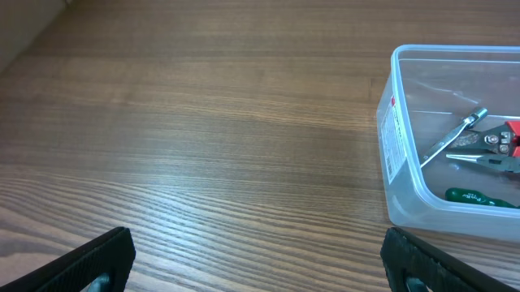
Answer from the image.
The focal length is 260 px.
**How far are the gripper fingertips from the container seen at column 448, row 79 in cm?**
32.6 cm

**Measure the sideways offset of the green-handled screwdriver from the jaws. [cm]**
right 21.9 cm

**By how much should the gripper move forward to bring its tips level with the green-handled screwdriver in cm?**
16.6 cm

